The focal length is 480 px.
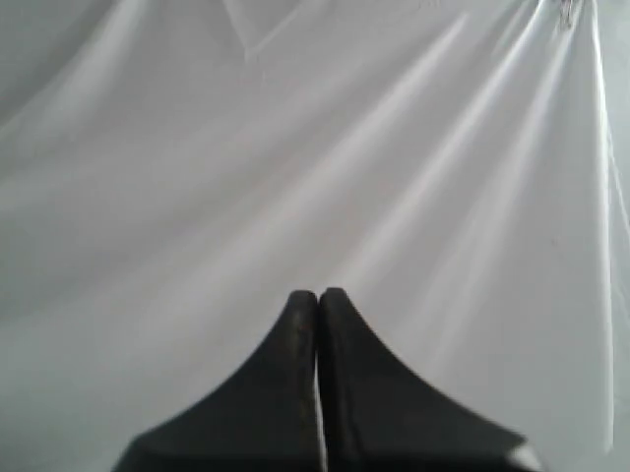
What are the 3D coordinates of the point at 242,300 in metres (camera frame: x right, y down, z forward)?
(-0.110, 0.134, 0.755)

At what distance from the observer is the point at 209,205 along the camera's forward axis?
75.8 centimetres

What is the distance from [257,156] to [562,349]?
1.853 feet

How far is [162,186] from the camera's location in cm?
75.6

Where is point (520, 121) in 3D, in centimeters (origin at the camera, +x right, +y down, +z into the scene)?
(33.1, -14.9, 78.0)

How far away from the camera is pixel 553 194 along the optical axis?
2.545ft

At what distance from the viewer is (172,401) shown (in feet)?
2.45

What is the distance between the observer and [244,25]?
766mm

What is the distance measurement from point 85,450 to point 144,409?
106mm

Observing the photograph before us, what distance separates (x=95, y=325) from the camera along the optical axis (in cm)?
75.0

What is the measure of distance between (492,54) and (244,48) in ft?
1.29

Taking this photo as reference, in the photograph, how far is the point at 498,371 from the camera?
0.76 metres

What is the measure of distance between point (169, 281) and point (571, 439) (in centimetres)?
66.7

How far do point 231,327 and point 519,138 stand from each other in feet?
1.79

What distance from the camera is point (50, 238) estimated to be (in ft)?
2.46

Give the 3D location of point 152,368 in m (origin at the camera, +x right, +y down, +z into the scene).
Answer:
(-0.247, 0.237, 0.749)

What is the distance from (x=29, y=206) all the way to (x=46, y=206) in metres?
0.03

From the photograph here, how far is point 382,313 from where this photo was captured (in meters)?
0.76
